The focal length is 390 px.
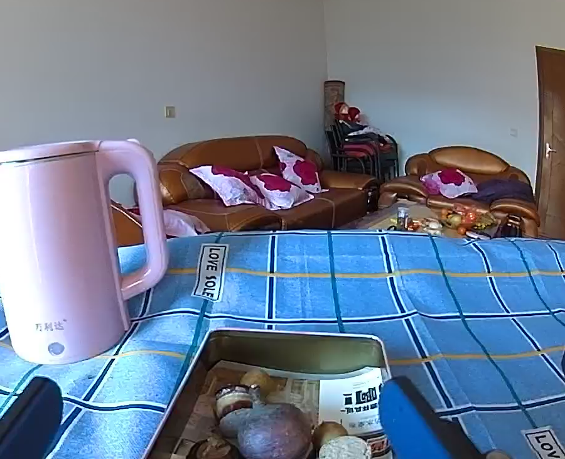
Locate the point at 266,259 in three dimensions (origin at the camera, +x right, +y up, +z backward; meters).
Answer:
(-0.021, -0.039, -0.497)

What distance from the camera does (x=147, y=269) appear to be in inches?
15.31

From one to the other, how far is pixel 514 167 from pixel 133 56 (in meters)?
3.60

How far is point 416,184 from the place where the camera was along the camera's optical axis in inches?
136.01

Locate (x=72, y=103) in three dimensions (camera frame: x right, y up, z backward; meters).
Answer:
(-1.275, 0.834, -2.062)

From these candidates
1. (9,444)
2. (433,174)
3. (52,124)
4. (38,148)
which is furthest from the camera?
(433,174)

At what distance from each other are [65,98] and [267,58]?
84.61 inches

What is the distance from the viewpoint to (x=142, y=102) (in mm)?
2511

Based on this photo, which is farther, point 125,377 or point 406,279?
point 406,279

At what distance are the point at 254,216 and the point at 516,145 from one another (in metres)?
3.19

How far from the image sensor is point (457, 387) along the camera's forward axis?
301 mm

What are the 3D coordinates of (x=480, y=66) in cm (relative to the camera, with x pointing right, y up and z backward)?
(225.5, 182.7, -359.8)

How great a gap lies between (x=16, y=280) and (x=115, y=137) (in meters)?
2.34

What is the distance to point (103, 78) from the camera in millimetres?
2217

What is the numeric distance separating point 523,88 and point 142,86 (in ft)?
12.43

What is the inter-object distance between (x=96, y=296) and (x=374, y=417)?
280 millimetres

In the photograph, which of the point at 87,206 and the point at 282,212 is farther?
the point at 282,212

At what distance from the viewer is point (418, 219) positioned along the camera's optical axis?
209.5 cm

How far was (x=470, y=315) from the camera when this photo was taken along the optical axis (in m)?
0.42

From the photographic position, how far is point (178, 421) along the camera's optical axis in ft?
0.77

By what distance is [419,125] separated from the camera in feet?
13.46

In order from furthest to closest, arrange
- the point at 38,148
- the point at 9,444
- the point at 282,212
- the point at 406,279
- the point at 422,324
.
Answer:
the point at 282,212 > the point at 406,279 > the point at 422,324 > the point at 38,148 > the point at 9,444

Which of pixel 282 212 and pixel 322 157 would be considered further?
pixel 322 157
